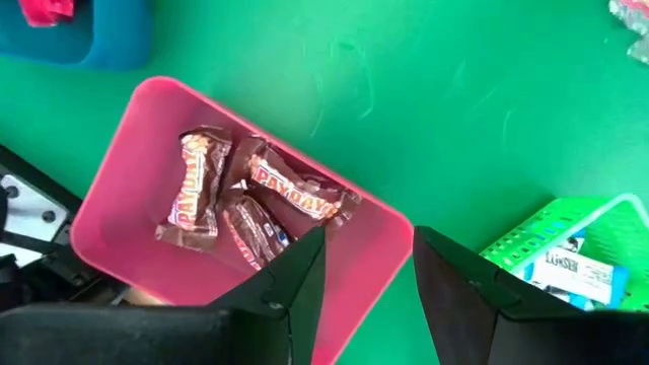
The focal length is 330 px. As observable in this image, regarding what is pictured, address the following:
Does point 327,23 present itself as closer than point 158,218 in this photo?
Yes

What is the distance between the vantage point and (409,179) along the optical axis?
0.865 ft

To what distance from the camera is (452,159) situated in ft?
0.852

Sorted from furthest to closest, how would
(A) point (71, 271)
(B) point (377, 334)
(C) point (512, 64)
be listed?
(B) point (377, 334)
(C) point (512, 64)
(A) point (71, 271)

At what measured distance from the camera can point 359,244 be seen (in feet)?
0.888

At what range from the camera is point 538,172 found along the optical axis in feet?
0.858

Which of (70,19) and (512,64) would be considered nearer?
(70,19)

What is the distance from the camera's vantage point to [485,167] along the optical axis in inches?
10.28

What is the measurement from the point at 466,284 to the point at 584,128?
0.262 metres

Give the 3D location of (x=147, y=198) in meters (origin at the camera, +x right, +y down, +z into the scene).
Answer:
(-0.140, 0.010, 0.254)

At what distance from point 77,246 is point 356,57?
230mm

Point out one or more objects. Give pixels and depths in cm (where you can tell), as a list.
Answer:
- green mat (426, 101): 25.0 cm
- green basket (568, 243)
- pink tray (121, 193): 22.6 cm

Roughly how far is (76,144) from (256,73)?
6.11 inches

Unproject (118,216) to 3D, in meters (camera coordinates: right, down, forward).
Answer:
(-0.151, 0.022, 0.235)

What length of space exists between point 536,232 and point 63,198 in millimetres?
361

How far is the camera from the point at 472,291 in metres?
0.066

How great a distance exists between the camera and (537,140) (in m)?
0.256

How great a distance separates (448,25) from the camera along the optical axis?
0.784 ft
